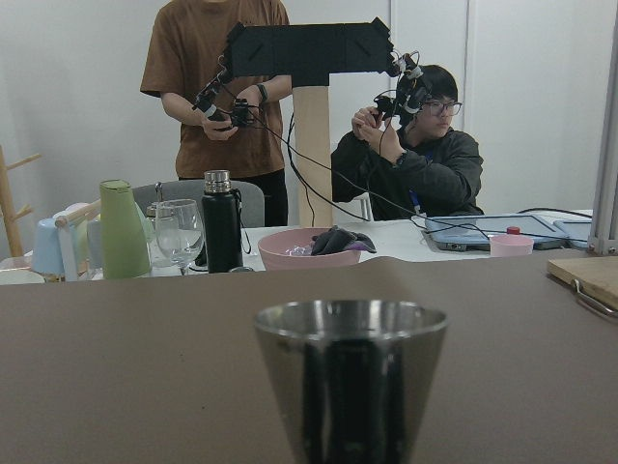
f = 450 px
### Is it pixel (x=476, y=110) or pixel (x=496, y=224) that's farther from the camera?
Pixel (x=476, y=110).

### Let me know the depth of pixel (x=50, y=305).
~570 mm.

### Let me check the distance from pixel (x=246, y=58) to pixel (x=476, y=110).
~1849 mm.

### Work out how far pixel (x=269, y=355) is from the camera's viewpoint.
~213 mm.

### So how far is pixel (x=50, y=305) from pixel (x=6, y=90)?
~2339 mm.

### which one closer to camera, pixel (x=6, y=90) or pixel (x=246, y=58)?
Pixel (x=246, y=58).

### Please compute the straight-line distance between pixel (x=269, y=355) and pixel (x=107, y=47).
~2578 mm.

